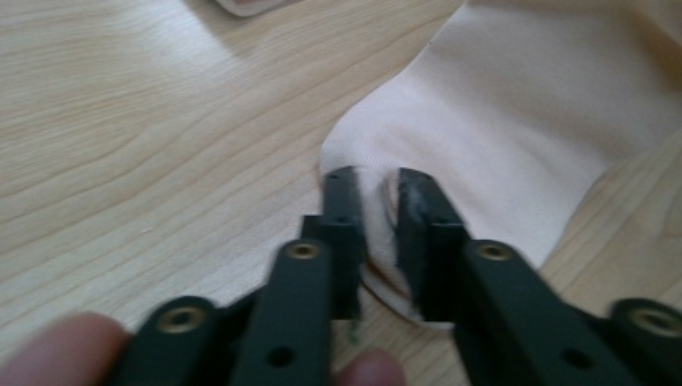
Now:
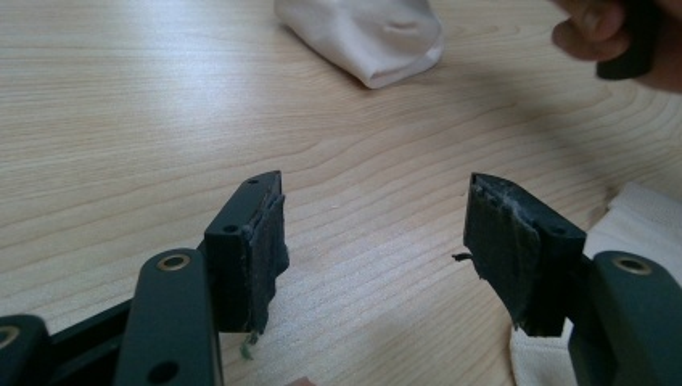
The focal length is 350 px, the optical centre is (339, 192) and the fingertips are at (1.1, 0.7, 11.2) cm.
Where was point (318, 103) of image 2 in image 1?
[151, 71]
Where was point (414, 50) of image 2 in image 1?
out of view
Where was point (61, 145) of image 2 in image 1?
out of view
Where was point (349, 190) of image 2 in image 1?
[173, 200]
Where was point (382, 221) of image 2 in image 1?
[213, 239]
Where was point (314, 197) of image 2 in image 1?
[118, 220]
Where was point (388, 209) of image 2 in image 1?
[226, 219]
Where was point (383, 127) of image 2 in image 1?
[244, 89]
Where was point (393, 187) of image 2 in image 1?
[240, 182]
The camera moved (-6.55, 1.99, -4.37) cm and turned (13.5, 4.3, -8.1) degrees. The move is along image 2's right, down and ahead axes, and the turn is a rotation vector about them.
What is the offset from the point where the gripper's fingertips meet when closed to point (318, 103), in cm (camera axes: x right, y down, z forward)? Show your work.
Same point in image 1: (151, 71)
Lens distortion: small
With the camera's turn undone = (151, 71) rotated by (-13.5, -4.3, 8.1) degrees = (142, 129)
Shift in x = 142 - 318 = -176 px
Pixels from centre = 142 - 339 = -197 px
Depth = (focal length * move right - pixels from centre * move ahead) / shift = (350 * (-6.55) - (-197) * (-4.37)) / (-176) = (-2292.5 - 860.89) / (-176) = -3153.39 / (-176) = 17.9 cm
Right of the camera = (x - centre x) * depth / focal length = (318 - 339) * 17.9 / 350 = -1.1 cm
Down from the camera = (y - centre y) * depth / focal length = (103 - 192) * 17.9 / 350 = -4.6 cm
From the fingertips = (right, down, depth) - fingertips = (-1.1, -4.6, 17.9) - (1.1, 0.7, 11.2) = (-2.2, -5.3, 6.7) cm
Is that point where the fingertips would close? no
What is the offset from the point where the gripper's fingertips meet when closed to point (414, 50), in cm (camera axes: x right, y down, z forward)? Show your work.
Same point in image 1: out of view, so can't triangulate
Depth by eye ≈ 21.8 cm
Right of the camera = (x - centre x) * depth / focal length = (414 - 339) * 21.8 / 350 = 4.7 cm
Down from the camera = (y - centre y) * depth / focal length = (50 - 192) * 21.8 / 350 = -8.8 cm
From the fingertips = (right, down, depth) - fingertips = (4.7, -8.8, 21.8) - (1.1, 0.7, 11.2) = (3.6, -9.5, 10.6) cm
Is that point where the fingertips would close? no
